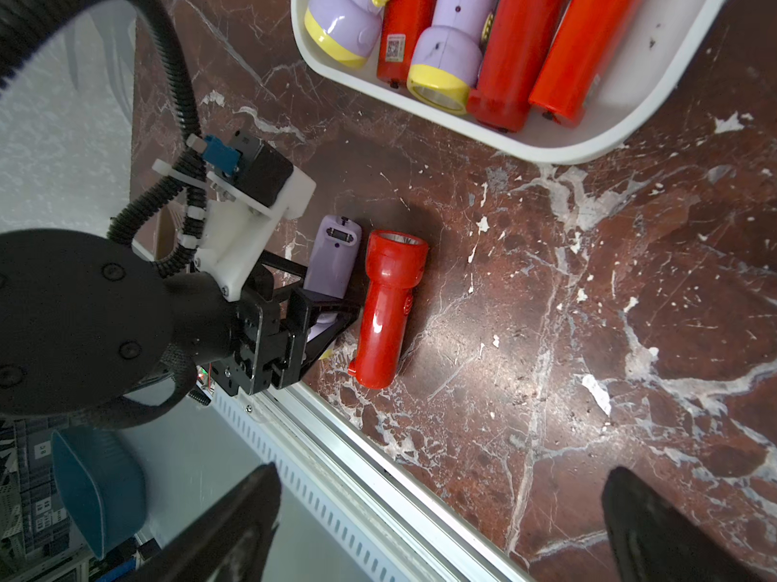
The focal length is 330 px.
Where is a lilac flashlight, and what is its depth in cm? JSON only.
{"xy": [447, 53], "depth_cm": 19.4}
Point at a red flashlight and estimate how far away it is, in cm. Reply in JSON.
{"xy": [396, 257], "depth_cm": 23.6}
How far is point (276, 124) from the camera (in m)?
0.342
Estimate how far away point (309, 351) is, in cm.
25.8
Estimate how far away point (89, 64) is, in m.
0.484
